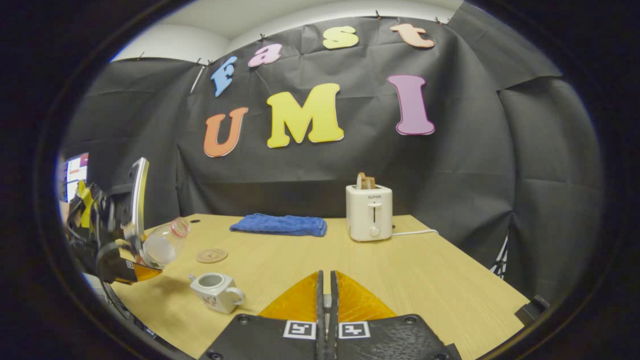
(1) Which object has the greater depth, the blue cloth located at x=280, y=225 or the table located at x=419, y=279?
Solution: The blue cloth.
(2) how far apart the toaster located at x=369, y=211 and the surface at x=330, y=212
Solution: About 28.7 cm.
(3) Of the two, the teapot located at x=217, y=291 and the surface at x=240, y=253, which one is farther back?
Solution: The surface at x=240, y=253.
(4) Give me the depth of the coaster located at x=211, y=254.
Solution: About 39.4 cm.
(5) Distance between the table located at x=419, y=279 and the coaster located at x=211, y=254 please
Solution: About 50.9 cm.
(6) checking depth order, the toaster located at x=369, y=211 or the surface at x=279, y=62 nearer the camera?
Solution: The toaster located at x=369, y=211.
